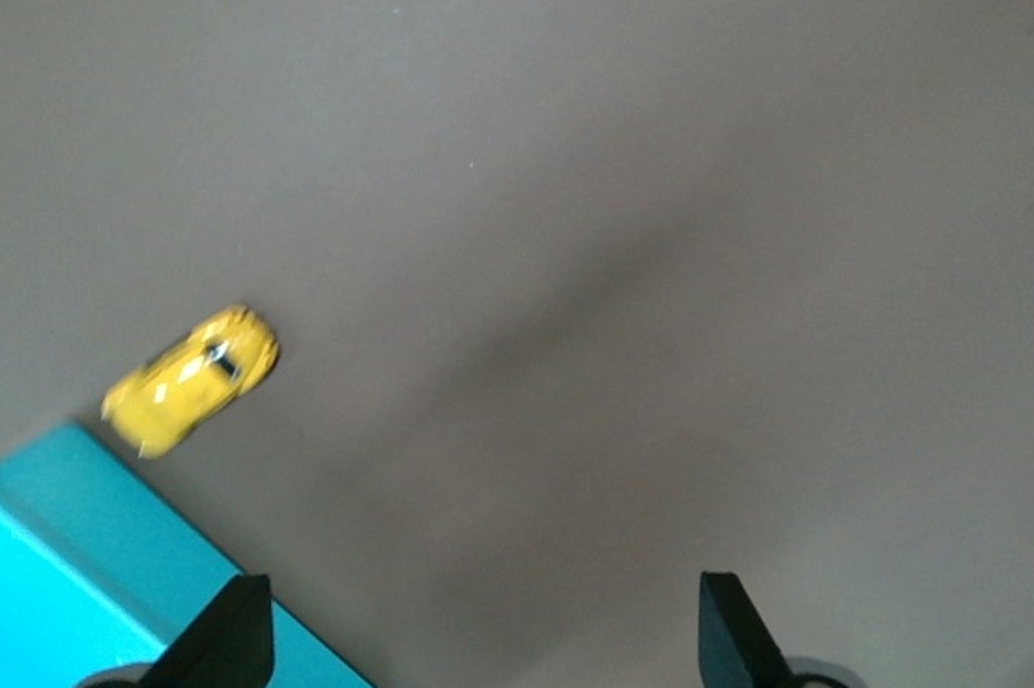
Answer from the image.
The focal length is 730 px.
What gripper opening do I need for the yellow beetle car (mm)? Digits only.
45
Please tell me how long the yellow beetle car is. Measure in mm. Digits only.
113
